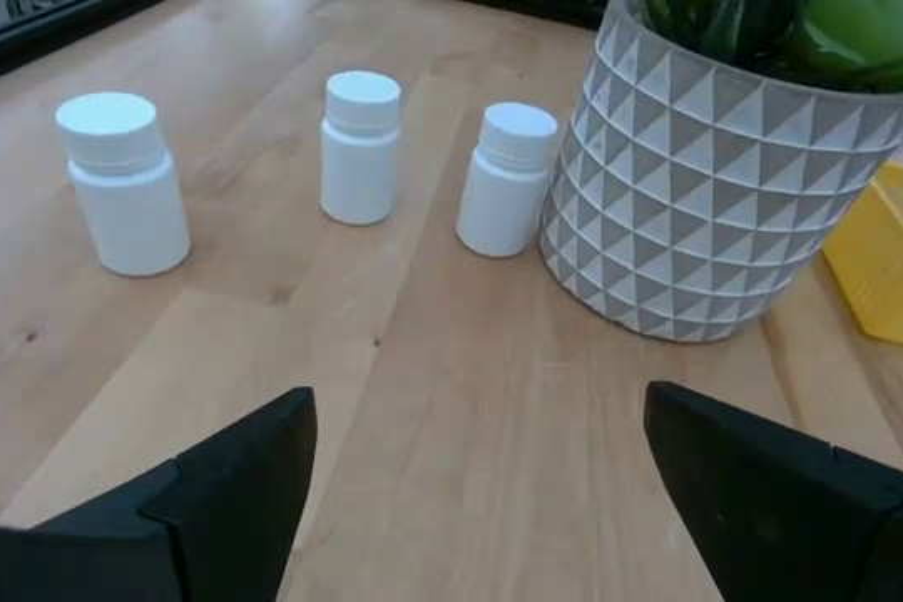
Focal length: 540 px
Question: How far away along the pointing direction is the plant pot at (718, 161) from the gripper fingertips?
Answer: About 0.111 m

Question: What move in the plane at right angles to the fingers makes the tool tip face the plant pot at (718, 161) head-on?
Answer: 0.098 m to the right, 0.038 m up

Question: Sideways and up-down adjustment to point the claw at the bottle at (119, 166)?
Answer: 0.130 m to the left, 0.035 m up

Question: Would moving the gripper 0.2 m in its pointing direction leave it still before the bottle at (119, 166)?
Answer: No

